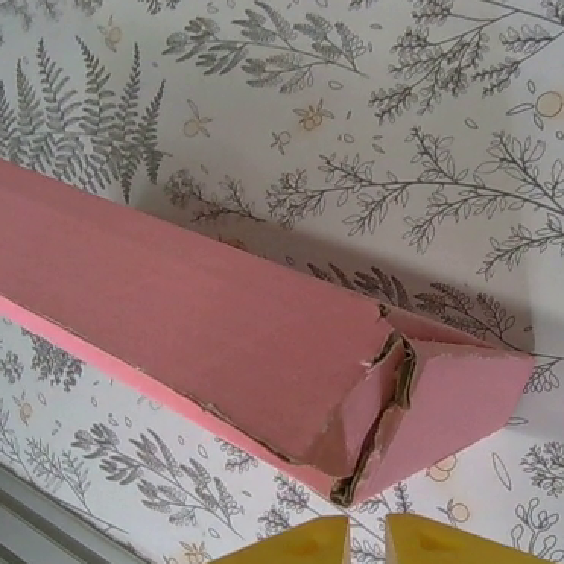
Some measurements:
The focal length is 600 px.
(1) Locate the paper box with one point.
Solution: <172, 316>
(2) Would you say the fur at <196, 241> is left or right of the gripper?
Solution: no fur visible
